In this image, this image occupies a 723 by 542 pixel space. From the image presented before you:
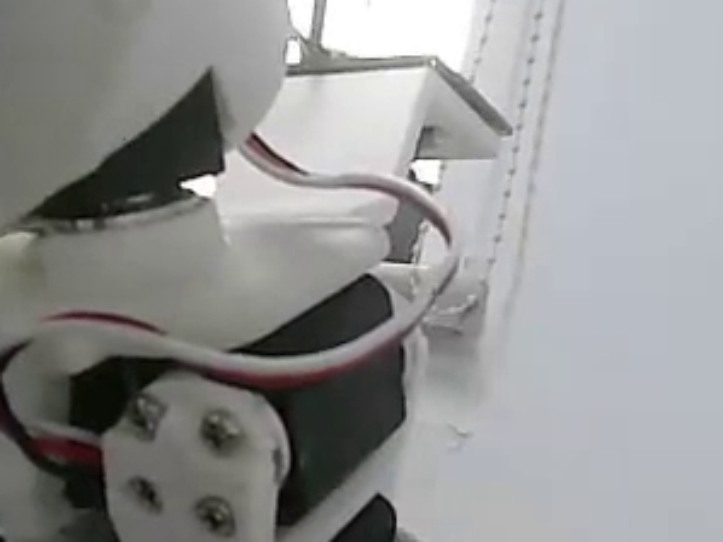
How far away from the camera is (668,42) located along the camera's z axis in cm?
55.8

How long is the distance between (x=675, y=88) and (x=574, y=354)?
146 millimetres

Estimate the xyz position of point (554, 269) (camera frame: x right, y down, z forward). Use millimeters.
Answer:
(104, -1, 586)

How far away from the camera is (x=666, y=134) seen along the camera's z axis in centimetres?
54.6

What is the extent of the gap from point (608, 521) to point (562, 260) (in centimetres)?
14.4

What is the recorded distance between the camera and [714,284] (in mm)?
503

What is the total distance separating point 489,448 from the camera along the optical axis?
0.596m

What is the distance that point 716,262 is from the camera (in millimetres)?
505

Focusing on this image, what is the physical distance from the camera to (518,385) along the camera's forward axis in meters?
0.588

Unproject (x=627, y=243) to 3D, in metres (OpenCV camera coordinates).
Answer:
(0.135, -0.015, 0.550)

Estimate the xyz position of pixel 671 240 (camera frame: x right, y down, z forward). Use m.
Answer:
(0.152, -0.016, 0.529)

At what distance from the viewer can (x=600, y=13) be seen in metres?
0.601

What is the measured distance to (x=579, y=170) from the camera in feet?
1.924

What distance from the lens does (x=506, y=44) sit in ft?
2.157
